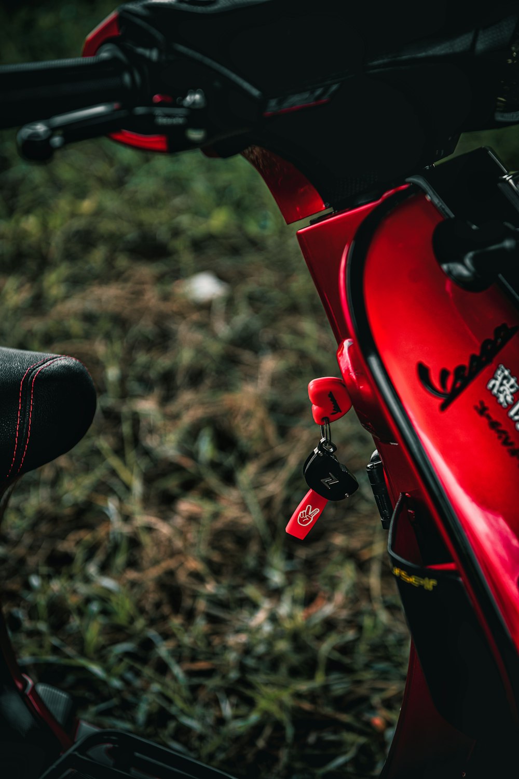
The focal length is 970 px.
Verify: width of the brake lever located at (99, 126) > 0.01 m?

yes

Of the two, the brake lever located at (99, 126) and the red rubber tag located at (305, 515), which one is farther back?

the red rubber tag

